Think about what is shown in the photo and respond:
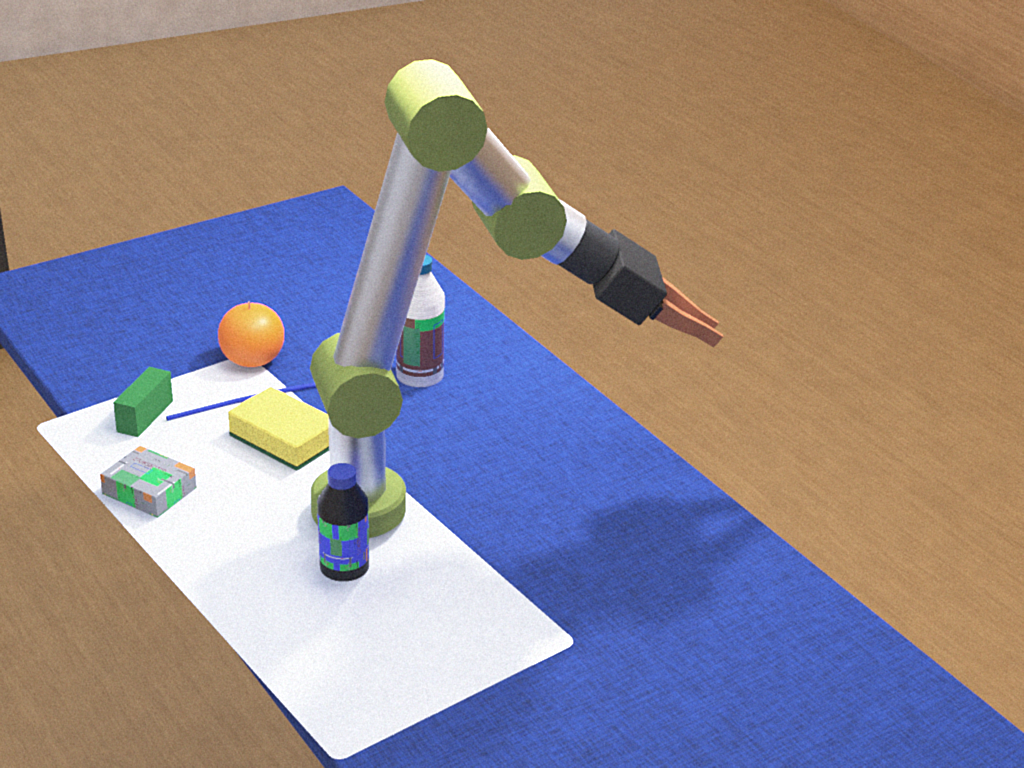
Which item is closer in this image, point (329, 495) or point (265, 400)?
point (329, 495)

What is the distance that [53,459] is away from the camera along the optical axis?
3.457 meters

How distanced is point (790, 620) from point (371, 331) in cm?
53.8

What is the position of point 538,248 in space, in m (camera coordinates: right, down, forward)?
(0.029, -0.146, 1.849)

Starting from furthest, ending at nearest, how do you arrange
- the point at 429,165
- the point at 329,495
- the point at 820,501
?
the point at 820,501
the point at 329,495
the point at 429,165

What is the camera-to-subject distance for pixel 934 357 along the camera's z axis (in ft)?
12.749

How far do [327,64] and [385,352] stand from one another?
11.611 feet

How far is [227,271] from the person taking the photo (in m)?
2.405

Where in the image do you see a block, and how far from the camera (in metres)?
[143, 402], 2.053 metres

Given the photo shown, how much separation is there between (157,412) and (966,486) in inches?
76.40

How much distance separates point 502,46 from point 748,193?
1176mm

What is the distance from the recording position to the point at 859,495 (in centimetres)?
343.7

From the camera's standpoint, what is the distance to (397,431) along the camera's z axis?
2088 mm

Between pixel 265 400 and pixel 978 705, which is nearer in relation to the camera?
pixel 978 705

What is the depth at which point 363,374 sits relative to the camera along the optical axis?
1.798 m

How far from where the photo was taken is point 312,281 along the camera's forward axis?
2.388 metres

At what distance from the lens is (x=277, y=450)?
2.017 m

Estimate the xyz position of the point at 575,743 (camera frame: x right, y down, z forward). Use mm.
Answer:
(61, 347, 1655)

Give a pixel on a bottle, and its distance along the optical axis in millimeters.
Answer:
(423, 334), 2130 millimeters
